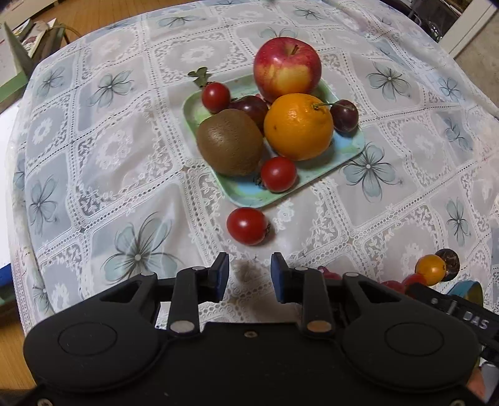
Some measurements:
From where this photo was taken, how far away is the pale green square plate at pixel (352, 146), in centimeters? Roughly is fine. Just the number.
26
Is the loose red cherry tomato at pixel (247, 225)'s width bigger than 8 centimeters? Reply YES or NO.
NO
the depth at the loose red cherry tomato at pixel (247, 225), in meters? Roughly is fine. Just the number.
0.19
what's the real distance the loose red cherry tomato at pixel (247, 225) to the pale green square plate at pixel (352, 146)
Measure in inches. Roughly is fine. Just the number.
6
